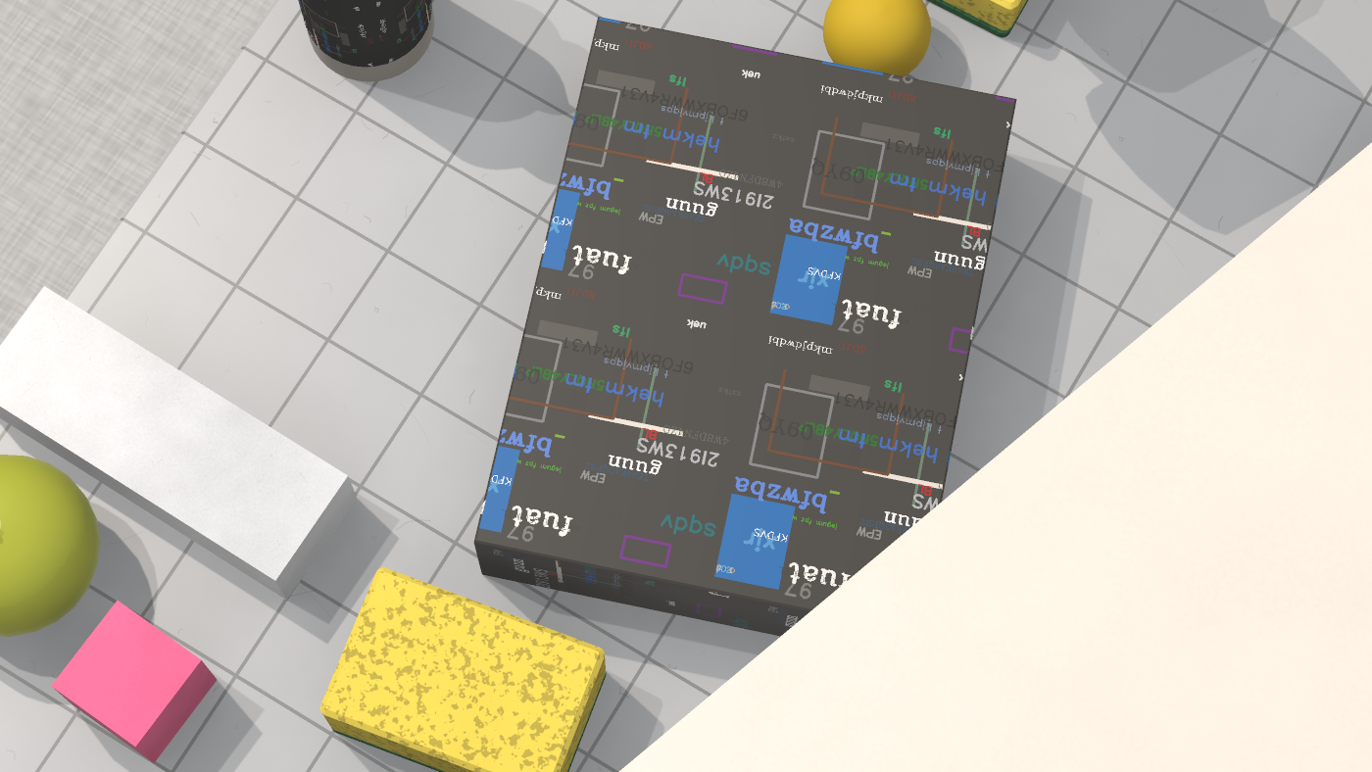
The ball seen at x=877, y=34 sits 107.1 cm from the camera.
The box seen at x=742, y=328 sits 102.1 cm from the camera.
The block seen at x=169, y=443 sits 102.6 cm from the camera.
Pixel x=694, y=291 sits 102.5 cm from the camera.
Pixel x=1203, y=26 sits 111.8 cm from the camera.
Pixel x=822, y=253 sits 103.0 cm from the camera.
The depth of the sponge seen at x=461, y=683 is 99.4 cm.
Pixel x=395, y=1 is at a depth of 104.5 cm.
